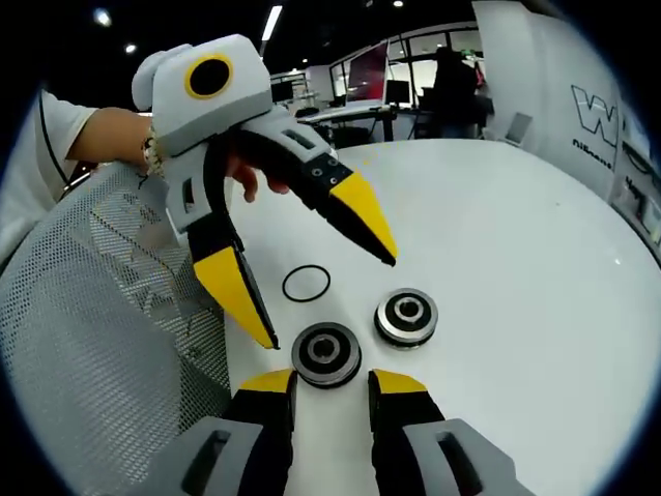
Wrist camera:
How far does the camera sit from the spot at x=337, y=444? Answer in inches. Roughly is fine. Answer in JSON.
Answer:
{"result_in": 3}
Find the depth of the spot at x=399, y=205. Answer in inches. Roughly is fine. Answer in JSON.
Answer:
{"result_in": 11}
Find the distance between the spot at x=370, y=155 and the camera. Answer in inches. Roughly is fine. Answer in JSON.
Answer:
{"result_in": 19}
